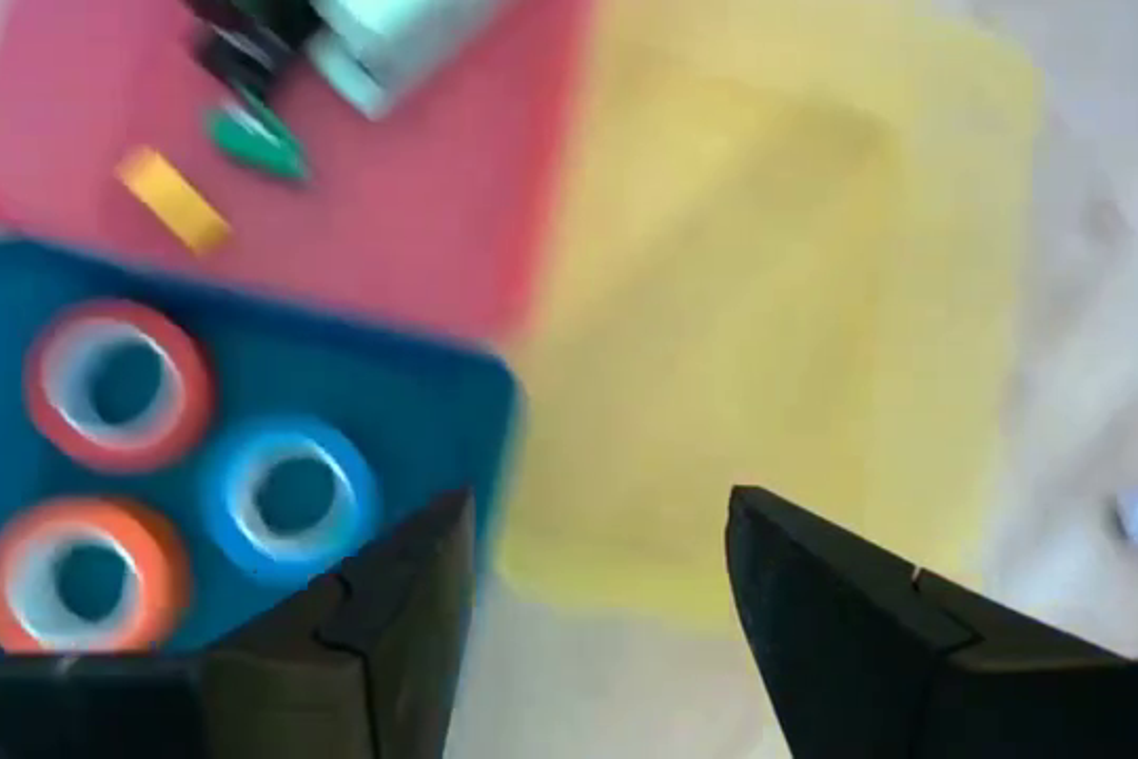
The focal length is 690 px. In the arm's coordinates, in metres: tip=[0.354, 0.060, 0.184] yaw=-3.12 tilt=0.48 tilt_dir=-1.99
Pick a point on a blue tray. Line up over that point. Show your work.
Blue tray: pixel (422, 401)
Spot straight below the gripper: (461, 468)
Error right in the image: about -0.017 m
Error up in the image: about 0.028 m
Image right, in the arm's axes = (cos(yaw), sin(yaw)) = (cos(-3.12), sin(-3.12)) = (-1.000, -0.022)
Image up, in the arm's axes = (-sin(yaw), cos(yaw)) = (0.022, -1.000)
Move = error right * image right + error up * image up = -0.017 * (-1.000, -0.022) + 0.028 * (0.022, -1.000) = (0.018, -0.028) m
Goal = tip + move = (0.354, 0.060) + (0.018, -0.028) = (0.372, 0.032) m
Distance to move = sqrt(0.018^2 + (-0.028)^2) = 0.033 m
Lined up already (within 0.02 m)? 0.033 >= 0.02, so no
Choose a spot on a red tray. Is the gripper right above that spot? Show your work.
Red tray: pixel (422, 190)
Spot straight below the gripper: (461, 468)
Error right in the image: about -0.018 m
Error up in the image: about 0.120 m
Image right, in the arm's axes = (cos(yaw), sin(yaw)) = (cos(-3.12), sin(-3.12)) = (-1.000, -0.022)
Image up, in the arm's axes = (-sin(yaw), cos(yaw)) = (0.022, -1.000)
Move = error right * image right + error up * image up = -0.018 * (-1.000, -0.022) + 0.120 * (0.022, -1.000) = (0.021, -0.120) m
Goal = tip + move = (0.354, 0.060) + (0.021, -0.120) = (0.375, -0.060) m
Distance to move = sqrt(0.021^2 + (-0.120)^2) = 0.122 m
Lined up (within 0.02 m)? 0.122 >= 0.02, so no
